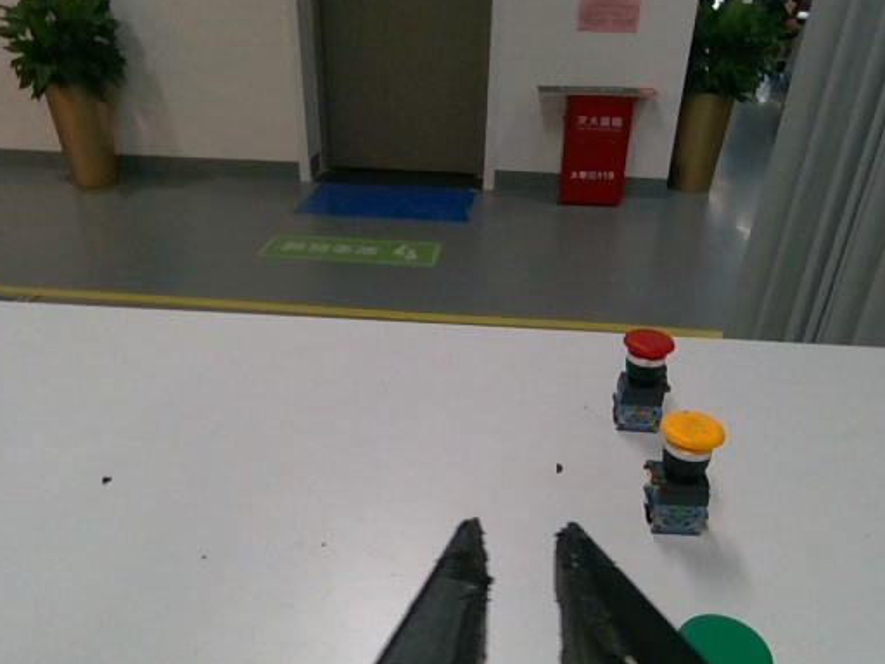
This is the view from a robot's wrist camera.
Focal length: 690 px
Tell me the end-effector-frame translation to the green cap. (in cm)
right by 10, down by 16 and forward by 11
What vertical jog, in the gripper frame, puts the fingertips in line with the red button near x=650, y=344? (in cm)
down by 15
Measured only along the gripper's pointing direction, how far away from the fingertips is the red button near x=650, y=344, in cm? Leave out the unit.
37
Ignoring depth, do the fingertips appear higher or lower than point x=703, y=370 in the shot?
lower
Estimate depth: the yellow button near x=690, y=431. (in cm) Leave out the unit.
40
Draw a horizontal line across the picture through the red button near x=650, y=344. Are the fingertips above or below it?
below
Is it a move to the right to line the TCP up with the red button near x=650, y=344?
yes
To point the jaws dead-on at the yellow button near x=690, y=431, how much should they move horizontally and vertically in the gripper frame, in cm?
right by 13 and down by 15
